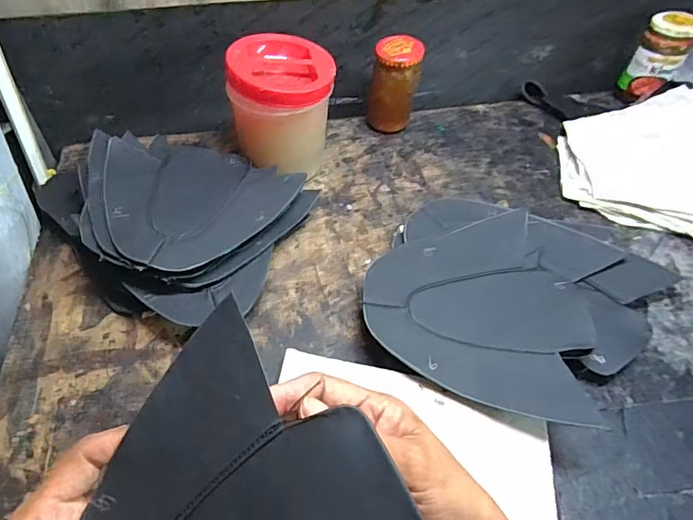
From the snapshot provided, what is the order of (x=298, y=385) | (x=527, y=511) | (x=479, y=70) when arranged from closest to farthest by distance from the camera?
(x=298, y=385) → (x=527, y=511) → (x=479, y=70)

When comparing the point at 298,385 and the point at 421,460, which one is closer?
the point at 421,460

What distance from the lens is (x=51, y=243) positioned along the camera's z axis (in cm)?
51.5

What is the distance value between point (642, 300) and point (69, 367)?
0.58m

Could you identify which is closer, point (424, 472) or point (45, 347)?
point (424, 472)

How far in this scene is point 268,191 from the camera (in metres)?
0.52

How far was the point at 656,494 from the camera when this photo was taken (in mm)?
404

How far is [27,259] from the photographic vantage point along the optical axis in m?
0.50

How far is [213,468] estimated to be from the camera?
0.729 ft

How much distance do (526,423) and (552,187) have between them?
341mm

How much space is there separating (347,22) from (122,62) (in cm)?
31.5

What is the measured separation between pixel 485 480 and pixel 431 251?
0.699 ft

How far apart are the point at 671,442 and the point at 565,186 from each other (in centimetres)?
31.8

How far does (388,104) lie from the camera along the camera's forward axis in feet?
2.16

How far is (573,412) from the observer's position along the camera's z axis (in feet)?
1.36

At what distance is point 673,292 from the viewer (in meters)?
0.55

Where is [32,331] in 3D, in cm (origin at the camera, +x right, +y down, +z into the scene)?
(-31.8, 7.2, 43.7)

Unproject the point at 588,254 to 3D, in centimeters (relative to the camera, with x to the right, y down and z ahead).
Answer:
(23.9, -0.4, 52.5)

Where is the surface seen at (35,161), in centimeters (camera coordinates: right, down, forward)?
(-39.3, -12.4, 55.2)

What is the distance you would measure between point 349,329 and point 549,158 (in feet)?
1.27

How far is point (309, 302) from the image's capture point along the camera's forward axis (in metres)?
0.49

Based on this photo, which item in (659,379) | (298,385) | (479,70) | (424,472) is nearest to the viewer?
(424,472)
